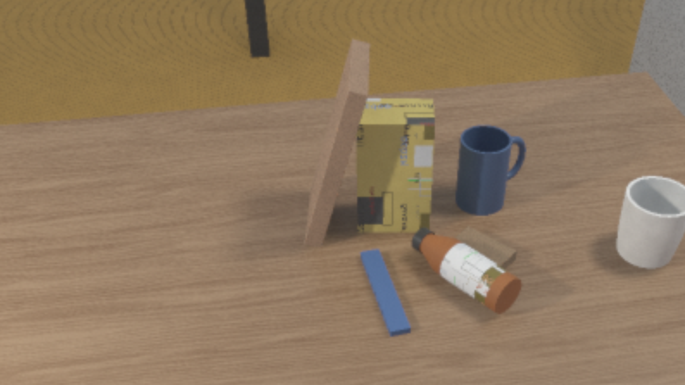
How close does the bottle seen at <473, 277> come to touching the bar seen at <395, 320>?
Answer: 1.5 inches
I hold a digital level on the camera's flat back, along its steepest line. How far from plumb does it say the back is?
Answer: 37 degrees
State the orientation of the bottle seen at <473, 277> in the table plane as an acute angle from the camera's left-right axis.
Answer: 48 degrees
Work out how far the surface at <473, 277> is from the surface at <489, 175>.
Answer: 6.5 inches
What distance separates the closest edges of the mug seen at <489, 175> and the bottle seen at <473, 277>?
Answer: 3.5 inches
